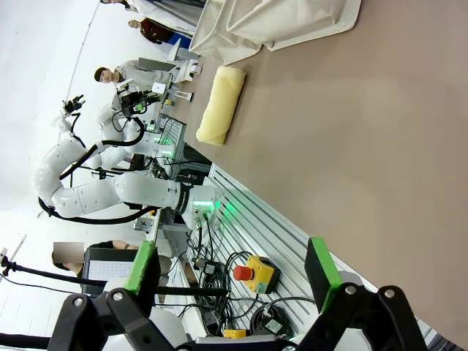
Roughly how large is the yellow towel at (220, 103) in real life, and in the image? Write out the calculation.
Real size ≈ 20.6 cm
Opposite edges: (208, 142), (233, 67)
Size in pixels = sqrt((233 - 208)^2 + (142 - 67)^2) = 79 px
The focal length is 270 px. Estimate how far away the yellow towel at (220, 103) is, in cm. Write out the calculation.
Depth = focal length * real size / size in pixels = 270 * 20.6 / 79 = 70.4 cm
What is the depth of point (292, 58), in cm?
48.7
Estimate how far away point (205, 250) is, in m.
1.042
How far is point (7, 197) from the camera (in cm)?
399.7
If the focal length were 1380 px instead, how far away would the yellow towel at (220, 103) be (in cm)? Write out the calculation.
Depth = focal length * real size / size in pixels = 1380 * 20.6 / 79 = 359.8 cm
